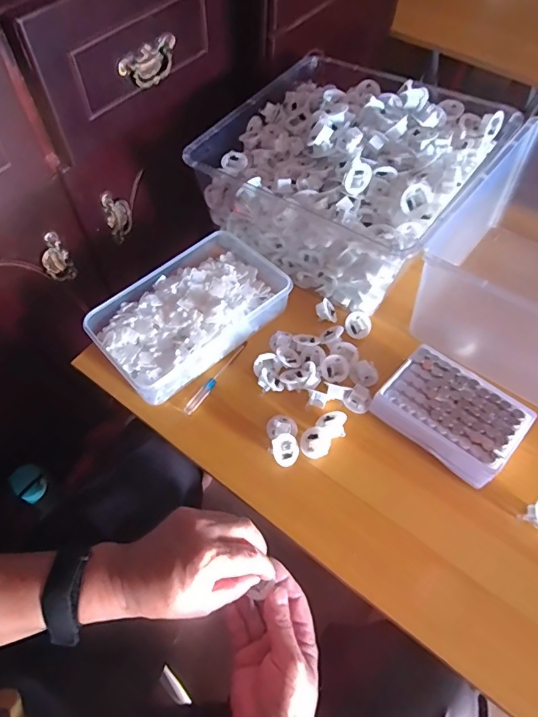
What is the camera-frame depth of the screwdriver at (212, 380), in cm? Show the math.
Edges: (246, 342), (184, 413)
Real size across the line of sight: about 11.4 cm
Size in the image = sqrt((246 - 184)^2 + (413 - 342)^2) = 94 px
Focal length: about 440 px
Depth = focal length * real size / size in the image = 440 * 11.4 / 94 = 53.4 cm
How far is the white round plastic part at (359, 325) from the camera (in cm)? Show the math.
Edges: (357, 310), (357, 339)
Real size across the line of sight: about 3.6 cm
Size in the image = 339 - 310 = 29 px
Depth = focal length * real size / size in the image = 440 * 3.6 / 29 = 54.6 cm
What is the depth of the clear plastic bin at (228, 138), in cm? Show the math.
Edges: (450, 91), (295, 284)
Real size across the line of sight: about 33.1 cm
Size in the image = sqrt((450 - 295)^2 + (284 - 91)^2) = 248 px
Depth = focal length * real size / size in the image = 440 * 33.1 / 248 = 58.7 cm
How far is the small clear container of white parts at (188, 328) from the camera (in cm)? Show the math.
Edges: (115, 369), (265, 257)
Real size across the line of sight: about 24.0 cm
Size in the image = sqrt((265 - 115)^2 + (369 - 257)^2) = 187 px
Depth = focal length * real size / size in the image = 440 * 24.0 / 187 = 56.5 cm
